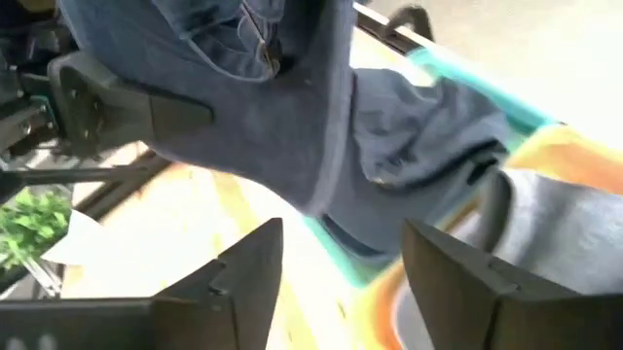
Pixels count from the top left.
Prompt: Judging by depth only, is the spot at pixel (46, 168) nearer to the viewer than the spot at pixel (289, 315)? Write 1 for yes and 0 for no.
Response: 0

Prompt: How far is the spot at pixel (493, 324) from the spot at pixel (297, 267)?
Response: Roughly 341 millimeters

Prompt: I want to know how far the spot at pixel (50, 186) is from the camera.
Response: Roughly 556 millimeters

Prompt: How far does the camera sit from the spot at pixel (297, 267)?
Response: Roughly 385 millimeters

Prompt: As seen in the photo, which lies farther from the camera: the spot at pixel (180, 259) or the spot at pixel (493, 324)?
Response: The spot at pixel (180, 259)

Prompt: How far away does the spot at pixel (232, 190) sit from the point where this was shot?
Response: Roughly 512 millimeters

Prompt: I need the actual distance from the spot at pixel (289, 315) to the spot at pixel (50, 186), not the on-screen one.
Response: Roughly 507 millimeters

